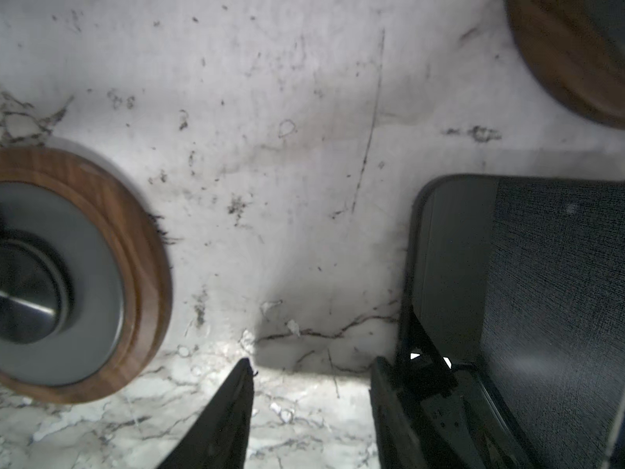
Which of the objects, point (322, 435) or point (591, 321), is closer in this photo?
point (591, 321)

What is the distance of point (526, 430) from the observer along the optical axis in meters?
0.094

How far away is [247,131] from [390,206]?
5.4 cm

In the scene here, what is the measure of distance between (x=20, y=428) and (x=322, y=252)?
0.154 m

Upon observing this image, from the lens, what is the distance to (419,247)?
0.090m

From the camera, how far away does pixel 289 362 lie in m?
0.103

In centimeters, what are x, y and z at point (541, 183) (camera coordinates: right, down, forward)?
(7.1, -1.5, 8.1)

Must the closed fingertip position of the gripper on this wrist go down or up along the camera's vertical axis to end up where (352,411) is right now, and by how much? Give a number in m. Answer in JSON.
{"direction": "down", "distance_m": 0.018}

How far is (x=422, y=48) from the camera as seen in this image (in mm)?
80

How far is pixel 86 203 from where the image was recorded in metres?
0.087

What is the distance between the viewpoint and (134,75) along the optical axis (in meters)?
0.086

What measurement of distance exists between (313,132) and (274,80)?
20mm

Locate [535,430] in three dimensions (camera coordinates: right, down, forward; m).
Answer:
(0.077, 0.063, 0.094)

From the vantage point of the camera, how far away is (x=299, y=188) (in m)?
0.090

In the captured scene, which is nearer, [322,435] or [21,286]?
[21,286]

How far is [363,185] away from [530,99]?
2.22 inches

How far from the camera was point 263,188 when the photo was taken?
0.091 m

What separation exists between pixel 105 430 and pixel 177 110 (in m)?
0.129

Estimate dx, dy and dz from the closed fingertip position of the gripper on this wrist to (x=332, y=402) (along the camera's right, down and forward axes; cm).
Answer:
(1.0, 1.4, 0.9)

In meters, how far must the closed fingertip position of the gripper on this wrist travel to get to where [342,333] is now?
0.019

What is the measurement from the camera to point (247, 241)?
0.311 ft

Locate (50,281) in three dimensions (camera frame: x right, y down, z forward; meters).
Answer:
(-0.088, 0.015, 0.087)

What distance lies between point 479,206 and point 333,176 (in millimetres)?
47

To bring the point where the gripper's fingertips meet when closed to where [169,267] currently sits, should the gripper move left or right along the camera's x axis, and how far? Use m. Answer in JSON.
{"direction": "left", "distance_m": 0.052}
